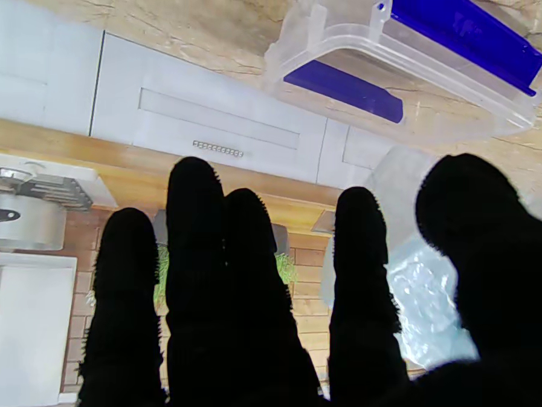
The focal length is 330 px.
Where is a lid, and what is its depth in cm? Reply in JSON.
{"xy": [418, 61], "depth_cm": 20.0}
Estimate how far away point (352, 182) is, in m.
0.616
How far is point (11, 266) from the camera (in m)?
0.390
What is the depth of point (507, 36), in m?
0.220
